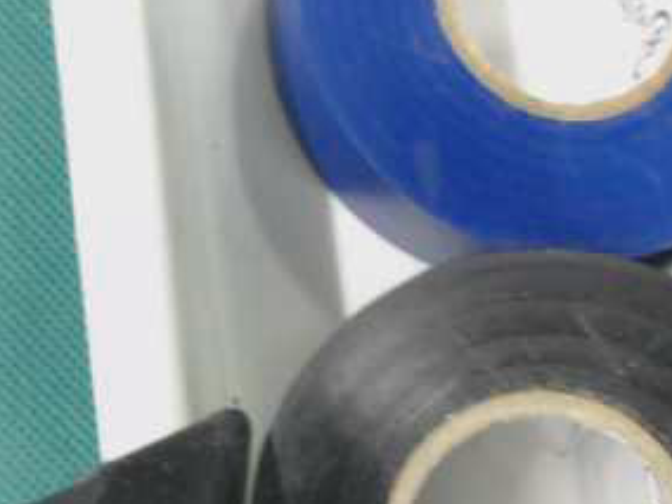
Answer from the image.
The nearer to the camera, of point x=479, y=202 and point x=79, y=190, is point x=79, y=190.
Point x=280, y=223 lies at roughly 0.225 metres from the camera.
The photo places point x=320, y=502 at a depth of 0.196 metres.
The difference in camera distance, point x=401, y=247 minus point x=164, y=408, is 0.050 metres.
